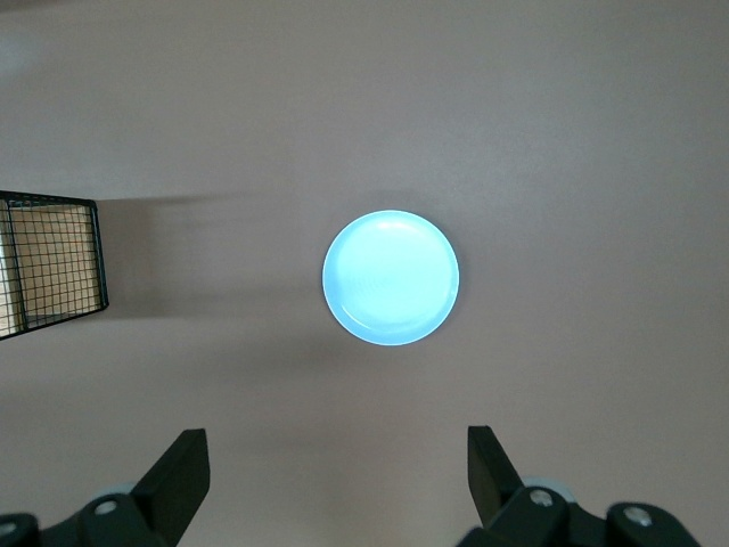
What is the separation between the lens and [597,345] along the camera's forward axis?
607 millimetres

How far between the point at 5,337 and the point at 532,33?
0.728m

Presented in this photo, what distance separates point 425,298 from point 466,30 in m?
0.356

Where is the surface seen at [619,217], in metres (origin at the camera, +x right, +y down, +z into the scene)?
(0.337, -0.078, 0.585)

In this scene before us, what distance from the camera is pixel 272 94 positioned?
59.4 cm

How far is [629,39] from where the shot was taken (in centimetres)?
55.9

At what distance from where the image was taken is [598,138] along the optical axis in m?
0.575

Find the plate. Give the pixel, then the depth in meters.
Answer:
[391,277], 0.611 meters

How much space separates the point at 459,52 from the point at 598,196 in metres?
0.264

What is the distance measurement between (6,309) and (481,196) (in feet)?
1.902

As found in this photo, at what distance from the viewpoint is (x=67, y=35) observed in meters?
0.601

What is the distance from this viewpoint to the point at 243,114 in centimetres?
59.9

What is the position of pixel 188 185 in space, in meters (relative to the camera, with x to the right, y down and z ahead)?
(-0.251, -0.126, 0.615)

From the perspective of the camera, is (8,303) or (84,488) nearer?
(8,303)

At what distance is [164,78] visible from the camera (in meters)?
0.600

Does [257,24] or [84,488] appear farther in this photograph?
[84,488]

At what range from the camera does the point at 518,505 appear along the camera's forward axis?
10.2 cm

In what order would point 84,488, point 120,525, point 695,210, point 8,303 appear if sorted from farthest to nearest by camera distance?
1. point 84,488
2. point 695,210
3. point 8,303
4. point 120,525
